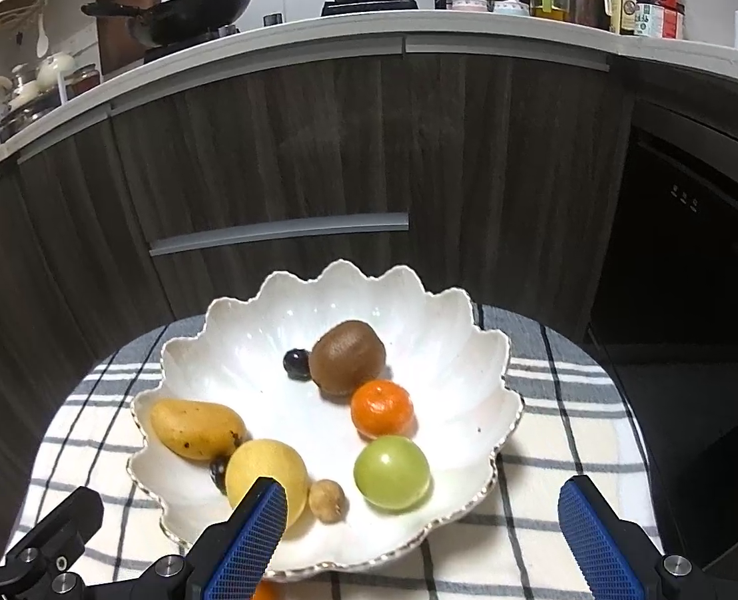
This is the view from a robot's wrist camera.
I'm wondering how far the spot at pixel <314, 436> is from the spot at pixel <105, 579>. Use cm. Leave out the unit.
21.7
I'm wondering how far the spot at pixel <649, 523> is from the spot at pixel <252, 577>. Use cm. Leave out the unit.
27.8
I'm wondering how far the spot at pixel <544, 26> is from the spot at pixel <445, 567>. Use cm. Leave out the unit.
74.3
